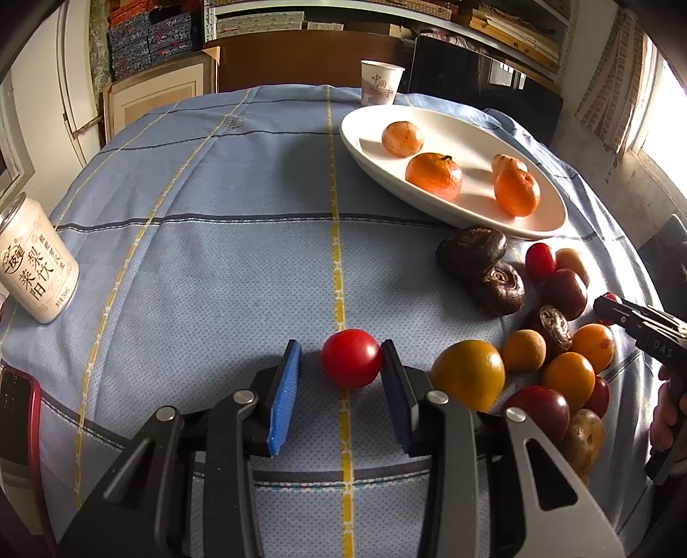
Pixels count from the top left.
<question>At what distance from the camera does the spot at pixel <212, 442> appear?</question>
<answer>The depth is 5.4 centimetres.</answer>
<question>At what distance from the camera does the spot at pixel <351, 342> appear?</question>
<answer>The depth is 10.8 centimetres.</answer>
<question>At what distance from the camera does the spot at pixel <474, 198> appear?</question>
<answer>The depth is 21.8 centimetres.</answer>
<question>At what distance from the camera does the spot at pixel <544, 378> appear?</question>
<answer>The depth is 11.5 centimetres.</answer>
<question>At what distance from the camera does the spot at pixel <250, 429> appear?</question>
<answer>The depth is 6.7 centimetres.</answer>
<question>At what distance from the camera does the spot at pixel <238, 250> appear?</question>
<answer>The depth is 16.4 centimetres.</answer>
